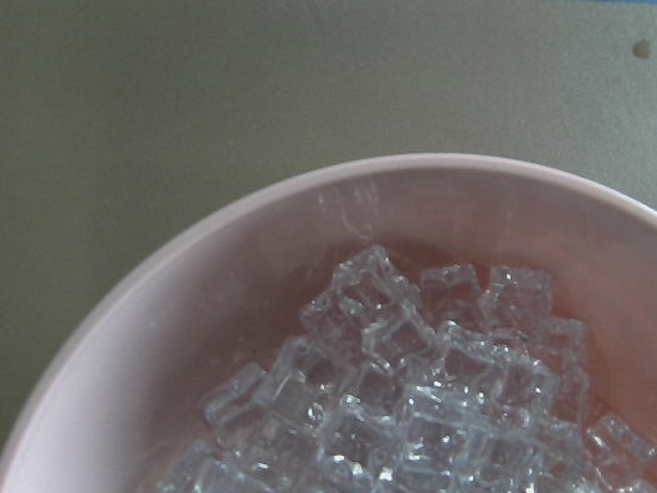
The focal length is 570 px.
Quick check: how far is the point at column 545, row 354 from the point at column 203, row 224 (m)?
approx. 0.122 m
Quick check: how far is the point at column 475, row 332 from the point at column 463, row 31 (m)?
approx. 0.125 m
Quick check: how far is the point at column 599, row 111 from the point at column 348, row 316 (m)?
approx. 0.138 m
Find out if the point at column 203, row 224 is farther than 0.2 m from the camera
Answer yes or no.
no
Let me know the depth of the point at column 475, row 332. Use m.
approx. 0.185 m
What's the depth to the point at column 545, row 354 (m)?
approx. 0.187 m
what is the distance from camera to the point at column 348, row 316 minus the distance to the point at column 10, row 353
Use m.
approx. -0.038 m
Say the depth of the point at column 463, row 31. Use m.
approx. 0.231 m
